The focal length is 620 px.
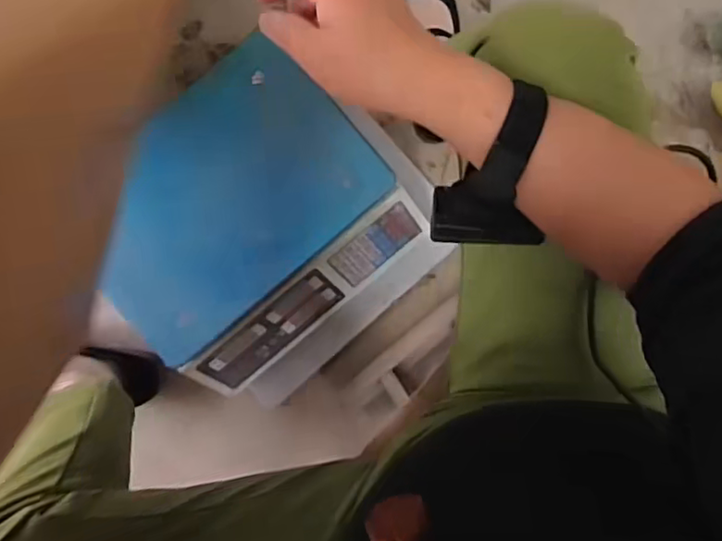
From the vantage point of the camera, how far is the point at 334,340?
85.0 cm

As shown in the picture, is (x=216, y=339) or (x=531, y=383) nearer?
(x=531, y=383)

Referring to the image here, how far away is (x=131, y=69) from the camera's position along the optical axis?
1.132 ft

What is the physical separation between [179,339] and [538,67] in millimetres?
515

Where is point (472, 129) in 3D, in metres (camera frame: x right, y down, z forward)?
(0.060, -0.076, 0.328)

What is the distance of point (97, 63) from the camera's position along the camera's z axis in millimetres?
330

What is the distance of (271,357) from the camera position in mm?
811

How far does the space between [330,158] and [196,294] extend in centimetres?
21.7

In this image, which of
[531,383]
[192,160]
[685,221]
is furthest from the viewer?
[192,160]

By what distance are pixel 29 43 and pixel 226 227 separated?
430mm

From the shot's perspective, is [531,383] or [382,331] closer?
[531,383]

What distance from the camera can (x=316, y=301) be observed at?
0.788 m

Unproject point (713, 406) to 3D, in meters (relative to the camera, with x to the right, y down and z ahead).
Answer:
(0.197, 0.076, 0.341)

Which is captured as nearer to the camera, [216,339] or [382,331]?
[216,339]

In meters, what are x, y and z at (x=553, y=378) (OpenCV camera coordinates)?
(0.146, 0.081, 0.468)

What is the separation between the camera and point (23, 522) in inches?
18.33

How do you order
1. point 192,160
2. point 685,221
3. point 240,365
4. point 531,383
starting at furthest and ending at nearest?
point 240,365
point 192,160
point 531,383
point 685,221

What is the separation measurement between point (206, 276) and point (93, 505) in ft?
0.964

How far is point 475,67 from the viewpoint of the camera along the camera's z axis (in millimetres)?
321

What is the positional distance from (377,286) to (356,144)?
0.691 feet

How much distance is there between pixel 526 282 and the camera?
0.447 metres

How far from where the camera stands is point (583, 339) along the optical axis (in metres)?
0.435

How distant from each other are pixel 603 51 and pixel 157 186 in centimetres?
50.7
